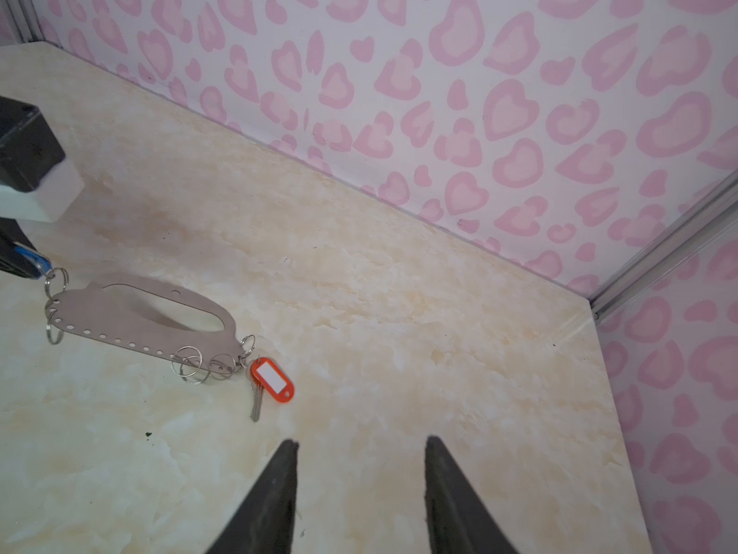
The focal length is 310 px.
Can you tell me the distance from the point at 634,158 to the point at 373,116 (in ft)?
1.234

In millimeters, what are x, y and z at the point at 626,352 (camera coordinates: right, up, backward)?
(403, -111, -499)

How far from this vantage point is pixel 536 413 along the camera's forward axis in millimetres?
366

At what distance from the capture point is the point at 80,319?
0.230 m

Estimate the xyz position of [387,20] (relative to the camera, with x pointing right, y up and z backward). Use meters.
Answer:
(0.025, 0.333, -0.431)

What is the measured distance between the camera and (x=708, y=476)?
0.342 metres

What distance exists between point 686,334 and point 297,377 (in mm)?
507

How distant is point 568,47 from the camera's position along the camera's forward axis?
1.288 ft

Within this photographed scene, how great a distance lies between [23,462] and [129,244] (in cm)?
21.1

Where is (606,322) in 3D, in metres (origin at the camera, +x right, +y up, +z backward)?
(0.416, -0.075, -0.555)

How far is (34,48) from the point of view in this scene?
1.816ft

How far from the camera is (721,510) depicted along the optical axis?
12.64 inches

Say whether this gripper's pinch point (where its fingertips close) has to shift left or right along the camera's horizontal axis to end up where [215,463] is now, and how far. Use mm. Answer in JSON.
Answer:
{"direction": "left", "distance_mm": 120}

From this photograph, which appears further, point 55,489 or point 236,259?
point 236,259

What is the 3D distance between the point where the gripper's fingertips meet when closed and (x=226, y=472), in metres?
0.210

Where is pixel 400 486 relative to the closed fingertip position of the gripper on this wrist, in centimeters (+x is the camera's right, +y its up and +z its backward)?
(3.1, -12.3, -18.1)

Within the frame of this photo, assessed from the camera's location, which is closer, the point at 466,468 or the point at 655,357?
the point at 466,468

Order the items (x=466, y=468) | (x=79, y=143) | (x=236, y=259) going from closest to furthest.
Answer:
1. (x=466, y=468)
2. (x=236, y=259)
3. (x=79, y=143)

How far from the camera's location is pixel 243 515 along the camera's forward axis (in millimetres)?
65

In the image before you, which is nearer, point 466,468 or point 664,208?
point 466,468

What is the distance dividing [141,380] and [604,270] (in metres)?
0.670

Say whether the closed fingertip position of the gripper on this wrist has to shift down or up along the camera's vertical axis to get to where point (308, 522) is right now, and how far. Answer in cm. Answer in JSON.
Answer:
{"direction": "down", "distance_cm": 12.8}

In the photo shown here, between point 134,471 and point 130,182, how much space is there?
35.0 centimetres

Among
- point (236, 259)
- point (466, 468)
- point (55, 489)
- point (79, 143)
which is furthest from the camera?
point (79, 143)

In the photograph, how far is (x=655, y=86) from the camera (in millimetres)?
389

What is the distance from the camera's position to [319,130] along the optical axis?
55.2cm

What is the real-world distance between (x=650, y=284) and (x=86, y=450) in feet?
2.354
